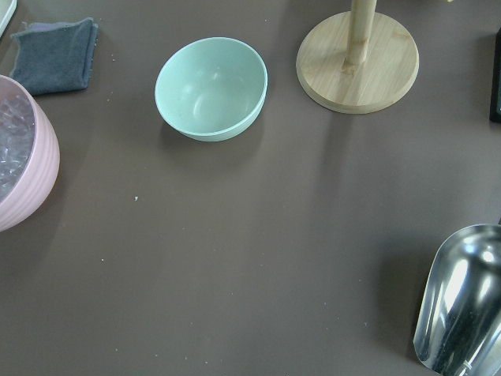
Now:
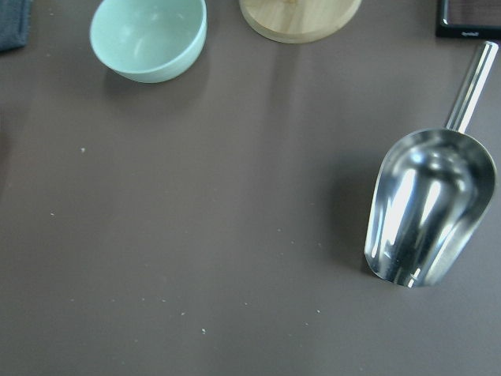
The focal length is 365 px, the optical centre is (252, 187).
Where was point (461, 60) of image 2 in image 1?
out of view
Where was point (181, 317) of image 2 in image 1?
out of view
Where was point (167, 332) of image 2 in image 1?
out of view
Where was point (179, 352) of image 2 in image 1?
out of view
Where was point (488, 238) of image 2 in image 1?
out of view
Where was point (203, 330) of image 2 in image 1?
out of view
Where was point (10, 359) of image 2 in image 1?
out of view
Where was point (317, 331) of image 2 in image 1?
out of view
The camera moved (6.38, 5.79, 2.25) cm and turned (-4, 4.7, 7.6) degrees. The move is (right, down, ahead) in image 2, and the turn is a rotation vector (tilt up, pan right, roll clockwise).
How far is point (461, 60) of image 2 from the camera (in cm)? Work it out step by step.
In image 1: out of view, so can't triangulate
Estimated depth: about 38.2 cm
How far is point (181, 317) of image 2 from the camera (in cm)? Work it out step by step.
In image 1: out of view, so can't triangulate
Estimated depth: about 35.0 cm
